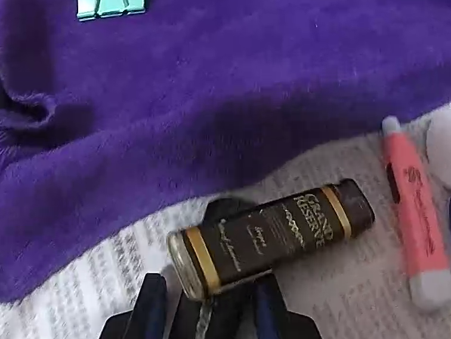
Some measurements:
> Picture-wise, is the purple towel seen at (262,50) up or down from the black-gold tube?
up
> Does the black-gold tube come in wider than 1cm?
yes
> The purple towel seen at (262,50) stays put while the black-gold tube is moved to it. Is that move closer to the camera or farther from the camera?
farther
